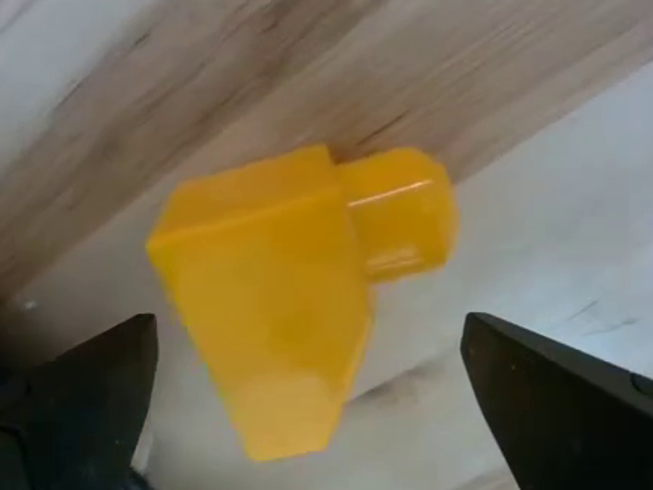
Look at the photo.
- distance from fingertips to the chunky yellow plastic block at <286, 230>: 3.3cm
